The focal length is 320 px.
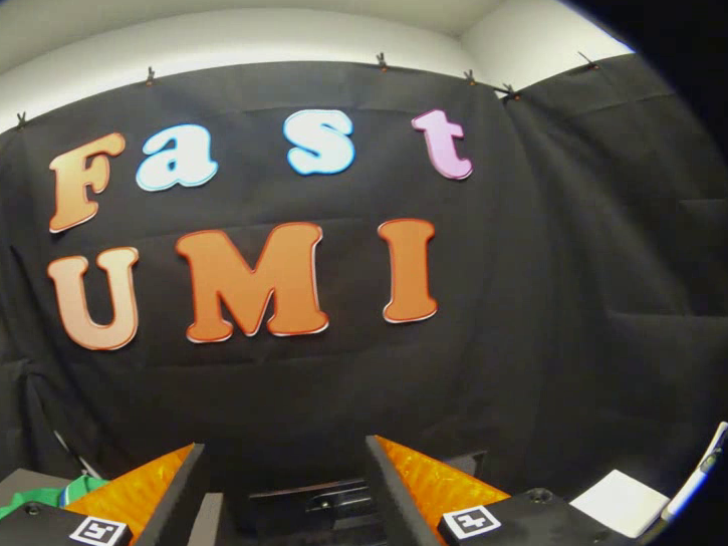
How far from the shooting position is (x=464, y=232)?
986 mm

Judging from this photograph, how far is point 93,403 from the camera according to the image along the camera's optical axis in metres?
0.616

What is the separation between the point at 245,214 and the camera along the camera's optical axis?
778mm

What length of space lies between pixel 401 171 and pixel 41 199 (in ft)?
3.602

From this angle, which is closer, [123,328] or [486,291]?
[123,328]

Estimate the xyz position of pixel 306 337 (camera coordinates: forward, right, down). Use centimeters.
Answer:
(80.9, -14.5, 19.1)

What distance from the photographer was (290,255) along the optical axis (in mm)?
805

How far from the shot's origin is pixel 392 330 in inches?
34.76

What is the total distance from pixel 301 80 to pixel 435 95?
19.65 inches

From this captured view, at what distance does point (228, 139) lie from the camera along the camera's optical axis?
77.8cm

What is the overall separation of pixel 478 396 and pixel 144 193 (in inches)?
48.78

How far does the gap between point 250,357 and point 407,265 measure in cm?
51.2

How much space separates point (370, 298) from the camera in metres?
0.867

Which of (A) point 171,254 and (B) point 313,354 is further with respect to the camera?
(B) point 313,354

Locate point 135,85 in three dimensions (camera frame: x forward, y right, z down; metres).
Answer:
(0.682, -0.671, -0.762)

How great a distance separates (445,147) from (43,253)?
1315 mm

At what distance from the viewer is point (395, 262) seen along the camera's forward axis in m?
0.896

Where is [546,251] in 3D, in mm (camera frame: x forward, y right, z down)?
(1086, 711, -114)

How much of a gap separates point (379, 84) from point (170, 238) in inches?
35.89

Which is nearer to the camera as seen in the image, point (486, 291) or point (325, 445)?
point (325, 445)

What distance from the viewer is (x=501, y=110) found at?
112.6cm
